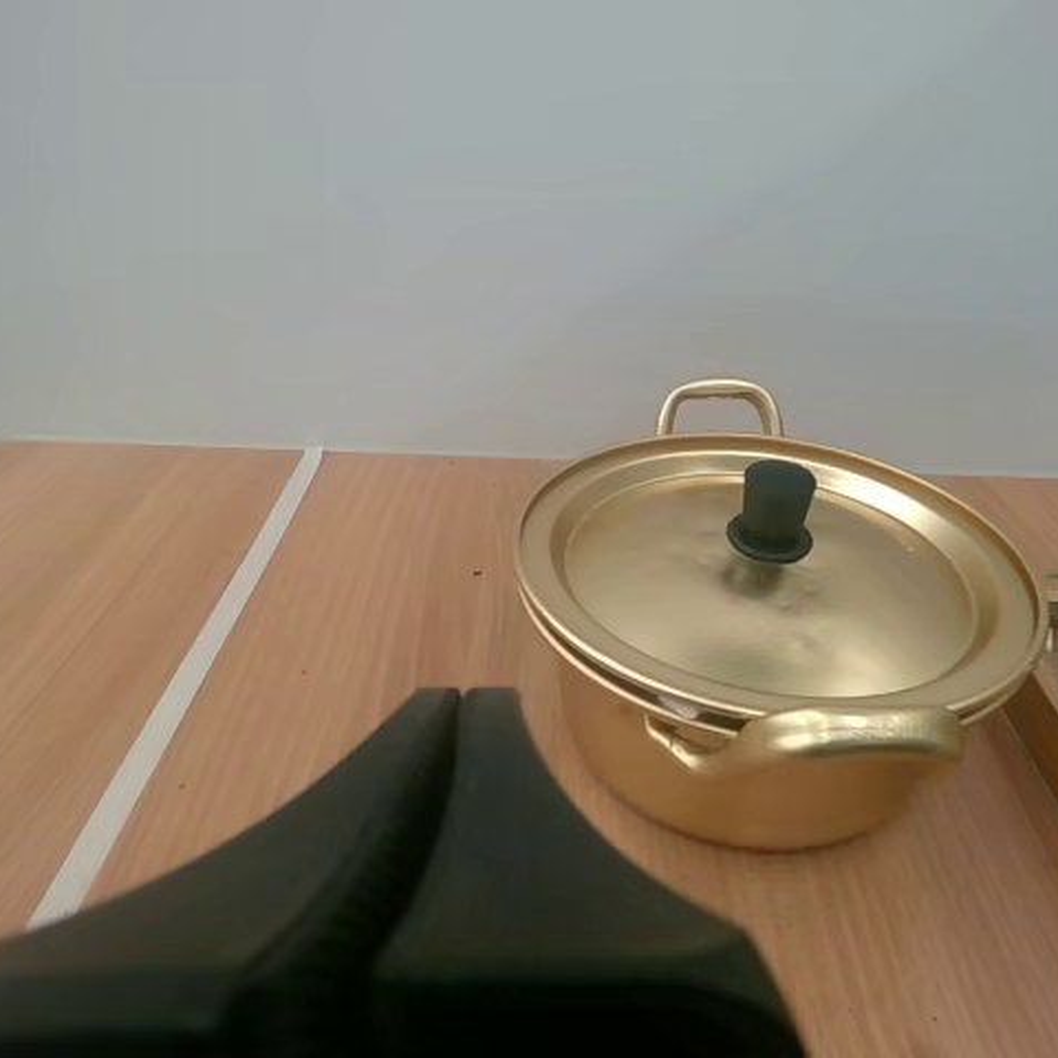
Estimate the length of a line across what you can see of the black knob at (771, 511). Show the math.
True size ≈ 3.3 cm
Edges: (766, 563), (777, 462)
Size in pixels = √((777 − 766)² + (563 − 462)²) = 102 px
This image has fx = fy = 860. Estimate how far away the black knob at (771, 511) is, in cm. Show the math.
Depth = focal length × true size ÷ size in pixels = 860 × 3.3 ÷ 102 = 27.8 cm
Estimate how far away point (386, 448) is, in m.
0.496
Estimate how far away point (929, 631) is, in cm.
25.8
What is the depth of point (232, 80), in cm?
39.5
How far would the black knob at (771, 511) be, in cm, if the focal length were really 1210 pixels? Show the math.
Depth = focal length × true size ÷ size in pixels = 1210 × 3.3 ÷ 102 = 39.1 cm
